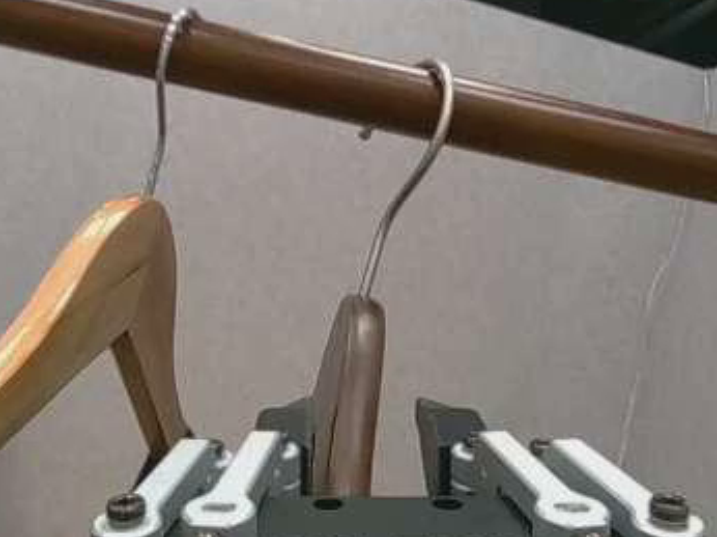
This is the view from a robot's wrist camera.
Question: what depth is the spot at pixel column 622, row 235 at
[A] 60 centimetres
[B] 118 centimetres
Answer: [B] 118 centimetres

Question: what depth is the spot at pixel column 218, row 293 at
[A] 106 centimetres
[B] 175 centimetres
Answer: [A] 106 centimetres

Question: what depth is the spot at pixel column 357, row 185 at
[A] 234 centimetres
[B] 114 centimetres
Answer: [B] 114 centimetres

Question: what depth is the spot at pixel column 436, row 249 at
[A] 72 centimetres
[B] 174 centimetres
[C] 112 centimetres
Answer: [C] 112 centimetres

Question: what depth is the spot at pixel column 233, row 179 at
[A] 108 centimetres
[B] 72 centimetres
Answer: [A] 108 centimetres

Question: what depth is the spot at pixel column 591, row 218 at
[A] 180 centimetres
[B] 76 centimetres
[C] 117 centimetres
Answer: [C] 117 centimetres

